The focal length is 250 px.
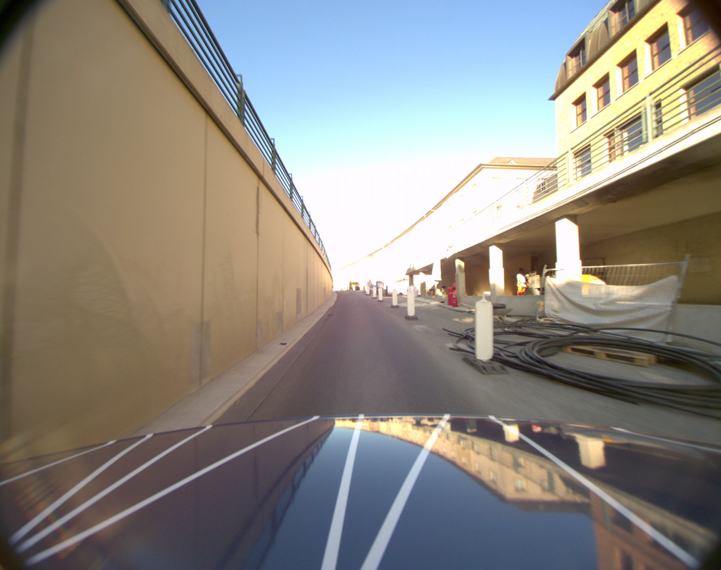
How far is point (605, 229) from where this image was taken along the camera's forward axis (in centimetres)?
968

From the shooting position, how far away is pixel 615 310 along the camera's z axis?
21.0 ft

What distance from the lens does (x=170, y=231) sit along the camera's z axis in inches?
121

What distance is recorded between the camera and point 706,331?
4781 millimetres

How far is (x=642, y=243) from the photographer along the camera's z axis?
10.0 metres

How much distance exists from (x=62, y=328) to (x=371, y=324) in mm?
8723

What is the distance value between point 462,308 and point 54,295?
15343 millimetres

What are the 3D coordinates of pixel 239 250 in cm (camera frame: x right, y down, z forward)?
(-231, -70, 480)

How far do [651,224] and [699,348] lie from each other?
662cm

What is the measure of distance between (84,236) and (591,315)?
397 inches

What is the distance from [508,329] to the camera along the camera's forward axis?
798cm

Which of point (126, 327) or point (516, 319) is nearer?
point (126, 327)

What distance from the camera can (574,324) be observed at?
24.4 feet

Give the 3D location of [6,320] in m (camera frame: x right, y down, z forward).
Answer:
(-2.31, 0.21, 1.64)

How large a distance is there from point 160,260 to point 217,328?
59.1 inches

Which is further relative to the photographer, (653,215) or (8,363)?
(653,215)

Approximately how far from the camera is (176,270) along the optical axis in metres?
3.18

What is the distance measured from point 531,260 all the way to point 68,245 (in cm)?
2044

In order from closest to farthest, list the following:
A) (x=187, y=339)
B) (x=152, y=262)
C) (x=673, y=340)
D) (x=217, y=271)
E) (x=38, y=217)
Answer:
1. (x=38, y=217)
2. (x=152, y=262)
3. (x=187, y=339)
4. (x=217, y=271)
5. (x=673, y=340)

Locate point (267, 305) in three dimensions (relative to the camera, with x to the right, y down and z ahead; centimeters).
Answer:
(-235, 44, 631)

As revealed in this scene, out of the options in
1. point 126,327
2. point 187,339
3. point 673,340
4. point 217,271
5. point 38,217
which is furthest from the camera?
point 673,340

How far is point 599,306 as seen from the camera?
22.6 ft

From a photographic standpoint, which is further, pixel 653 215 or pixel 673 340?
pixel 653 215
